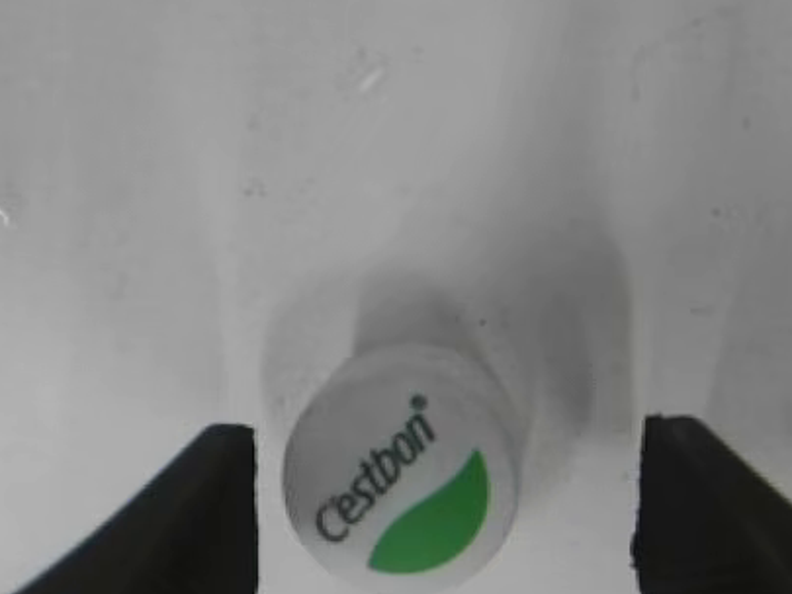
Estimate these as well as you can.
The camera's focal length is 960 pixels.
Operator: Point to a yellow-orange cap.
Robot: Can't see any yellow-orange cap.
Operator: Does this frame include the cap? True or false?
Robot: True.
